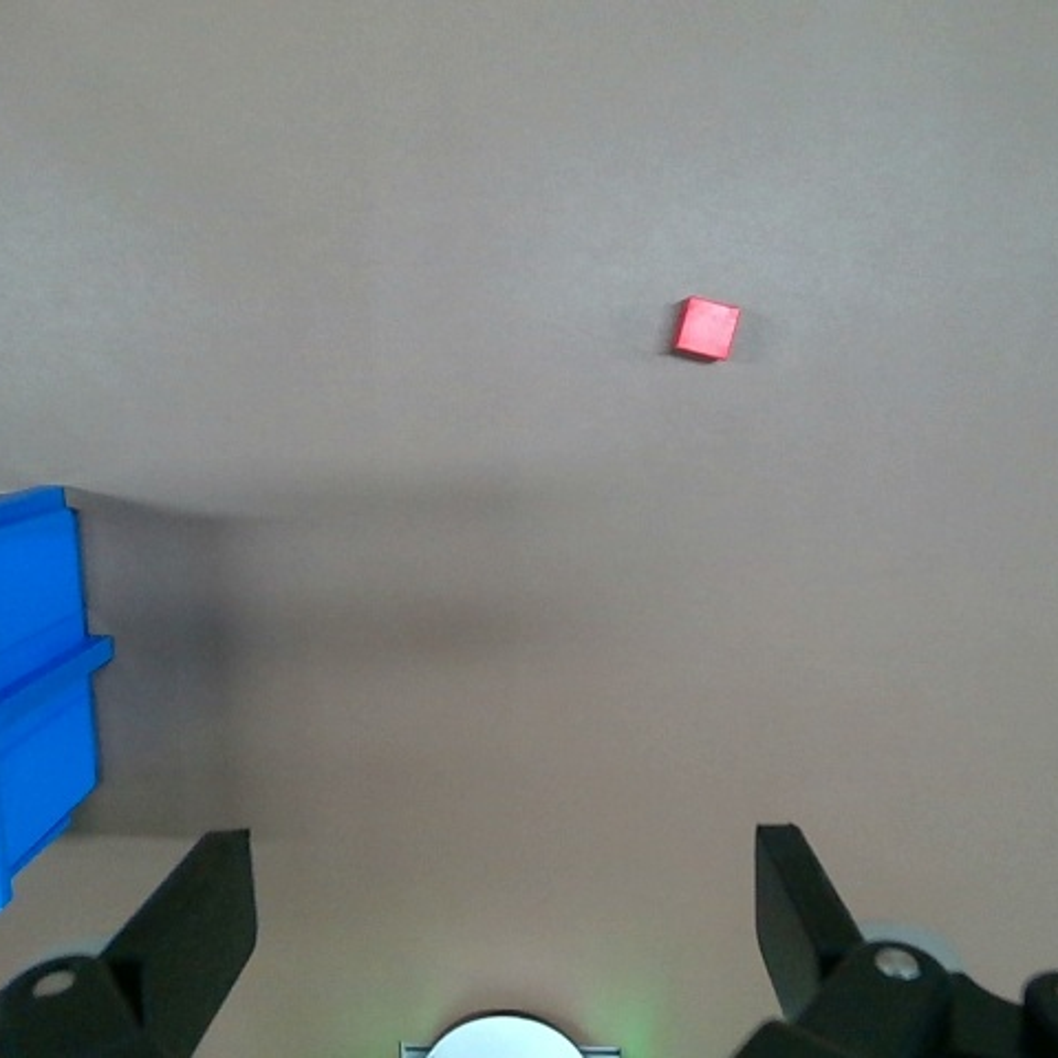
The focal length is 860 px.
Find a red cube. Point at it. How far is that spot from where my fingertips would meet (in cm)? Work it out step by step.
Where the fingertips would meet: at (506, 843), depth ≈ 16.4 cm
Red cube: at (706, 320), depth ≈ 56.4 cm
Ahead = object depth - fingertip depth = 56.4 - 16.4 = 40.0 cm
Right of the fingertips ≈ 10.6 cm
Down from the fingertips ≈ -20.0 cm
Distance = sqrt(ahead^2 + right^2 + down^2) = sqrt(40.0^2 + 10.6^2 + (-20.0)^2) = 46.0 cm
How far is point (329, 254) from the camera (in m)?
0.590
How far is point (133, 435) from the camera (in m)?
0.617
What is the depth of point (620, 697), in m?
0.651
